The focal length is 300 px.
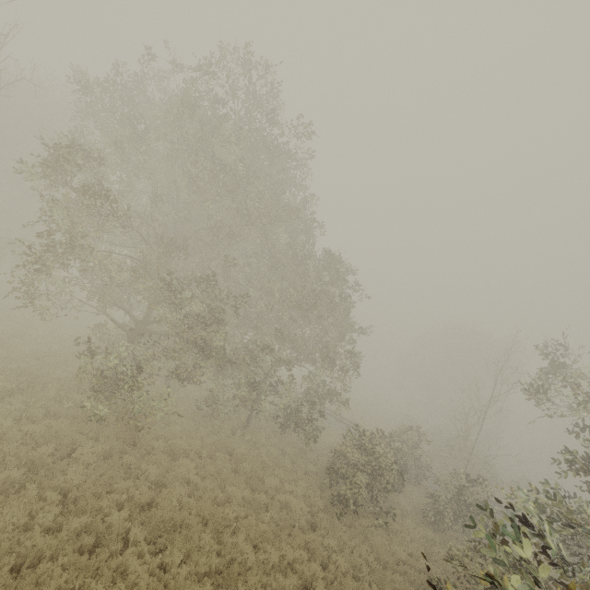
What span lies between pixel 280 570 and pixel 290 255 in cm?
1243

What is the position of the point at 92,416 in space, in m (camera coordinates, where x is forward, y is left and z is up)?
(9.66, 6.62, -3.97)

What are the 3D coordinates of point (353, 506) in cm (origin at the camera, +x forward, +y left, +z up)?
(1266, -251, -908)

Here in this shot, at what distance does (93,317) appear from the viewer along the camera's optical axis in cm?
2570

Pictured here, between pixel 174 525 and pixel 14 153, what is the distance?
89.4 ft

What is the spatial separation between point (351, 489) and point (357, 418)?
19635mm

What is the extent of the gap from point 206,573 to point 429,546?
32.8 ft

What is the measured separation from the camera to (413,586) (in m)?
10.3

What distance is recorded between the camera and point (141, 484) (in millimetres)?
9461

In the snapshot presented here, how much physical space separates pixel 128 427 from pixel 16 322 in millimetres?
11605

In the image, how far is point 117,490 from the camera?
8805 mm

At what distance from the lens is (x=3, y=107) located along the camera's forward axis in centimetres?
2091

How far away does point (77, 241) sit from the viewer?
1039 centimetres

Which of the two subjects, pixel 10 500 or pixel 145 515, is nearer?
pixel 10 500

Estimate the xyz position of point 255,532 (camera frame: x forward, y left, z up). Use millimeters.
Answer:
(9633, 1279, -7751)

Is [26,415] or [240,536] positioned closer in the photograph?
[240,536]

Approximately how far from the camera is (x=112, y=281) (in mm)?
12422

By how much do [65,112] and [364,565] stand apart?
3349 cm

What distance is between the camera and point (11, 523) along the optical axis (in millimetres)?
6785

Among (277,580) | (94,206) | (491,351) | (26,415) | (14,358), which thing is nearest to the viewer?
(277,580)

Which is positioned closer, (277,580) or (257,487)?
(277,580)

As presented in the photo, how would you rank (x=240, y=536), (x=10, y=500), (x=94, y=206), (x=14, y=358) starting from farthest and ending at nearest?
(x=14, y=358) > (x=94, y=206) > (x=240, y=536) > (x=10, y=500)
